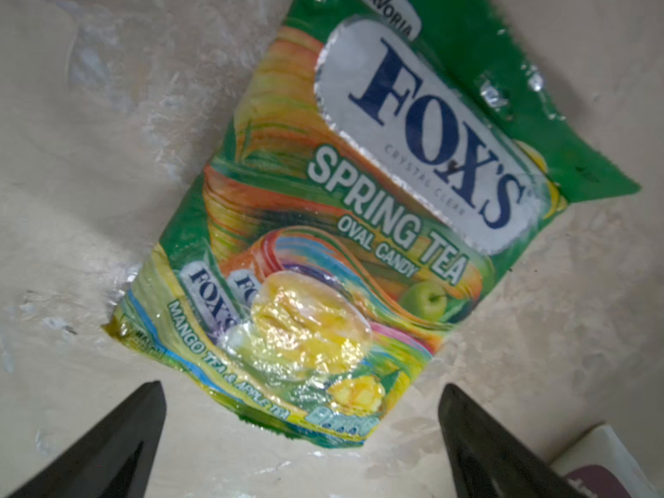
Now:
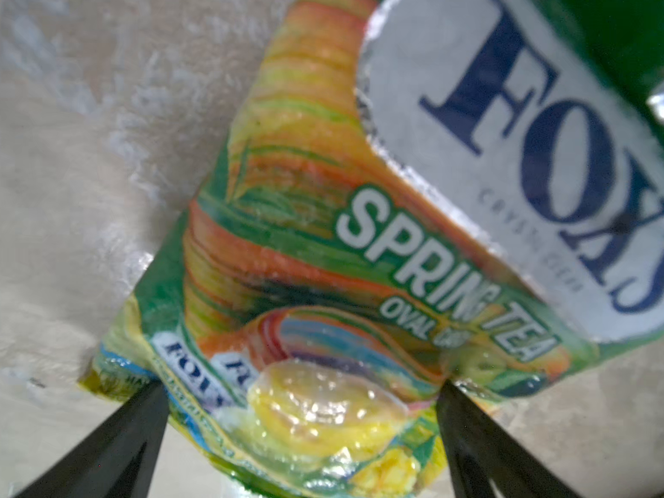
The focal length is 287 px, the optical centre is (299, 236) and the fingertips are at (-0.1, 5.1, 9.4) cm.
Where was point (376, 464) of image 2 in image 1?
[350, 383]
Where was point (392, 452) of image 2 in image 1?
[364, 378]
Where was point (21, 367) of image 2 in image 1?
[59, 316]
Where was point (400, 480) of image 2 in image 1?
[368, 401]
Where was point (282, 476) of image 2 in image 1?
[274, 390]
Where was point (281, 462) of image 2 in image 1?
[275, 374]
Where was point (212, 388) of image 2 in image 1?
[224, 309]
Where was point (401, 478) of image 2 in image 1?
[369, 400]
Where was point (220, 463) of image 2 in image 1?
[221, 399]
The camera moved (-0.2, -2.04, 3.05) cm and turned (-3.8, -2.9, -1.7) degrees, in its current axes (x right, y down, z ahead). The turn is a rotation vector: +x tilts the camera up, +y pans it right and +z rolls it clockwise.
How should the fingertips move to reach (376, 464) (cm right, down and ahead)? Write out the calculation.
Match in image 1: (350, 383)
Lens distortion: small
Without the rotation = (350, 383) rotated by (3.8, 2.9, 1.7) degrees = (359, 363)
Disparity in y = 363 − 464 = -101 px
Pixels from centre = 363 − 236 = 127 px
Depth = (focal length × move down − pixels from centre × move ahead) / disparity = (287 × (-2.04) − 127 × 3.05) / (-101) = (-585.48 − 387.35) / (-101) = -972.83 / (-101) = 9.6 cm
Right of the camera ≈ 2.6 cm
Down from the camera ≈ 7.2 cm
From the fingertips = (right, down, depth) − fingertips = (2.6, 7.2, 9.6) − (-0.1, 5.1, 9.4) = (2.7, 2.1, 0.2) cm
Between the fingers? no
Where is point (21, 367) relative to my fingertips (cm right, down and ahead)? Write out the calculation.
Match in image 1: (59, 316)
Lens distortion: small
Without the rotation = (59, 316) rotated by (3.8, 2.9, 1.7) degrees = (84, 287)
Disparity in y = 287 − 367 = -80 px
Pixels from centre = 287 − 236 = 51 px
Depth = (focal length × move down − pixels from centre × move ahead) / disparity = (287 × (-2.04) − 51 × 3.05) / (-80) = (-585.48 − 155.55) / (-80) = -741.03 / (-80) = 9.3 cm
Right of the camera ≈ -9.0 cm
Down from the camera ≈ 4.0 cm
From the fingertips = (right, down, depth) − fingertips = (-9.0, 4.0, 9.3) − (-0.1, 5.1, 9.4) = (-8.9, -1.1, -0.1) cm
Between the fingers? no
